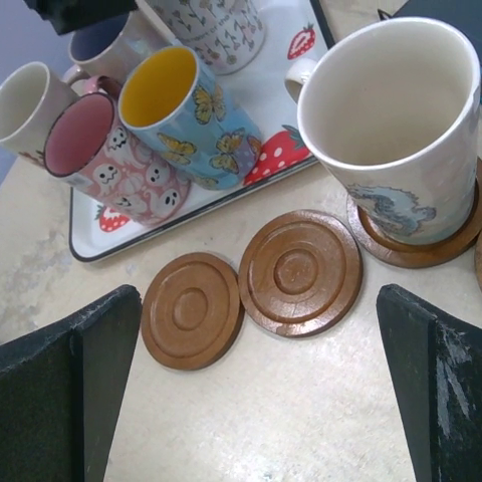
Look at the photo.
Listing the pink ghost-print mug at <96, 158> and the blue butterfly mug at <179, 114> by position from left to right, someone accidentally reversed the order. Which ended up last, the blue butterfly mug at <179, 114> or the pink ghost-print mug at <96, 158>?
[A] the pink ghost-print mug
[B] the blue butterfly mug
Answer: A
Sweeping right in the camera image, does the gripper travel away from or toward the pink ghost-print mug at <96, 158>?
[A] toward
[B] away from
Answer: B
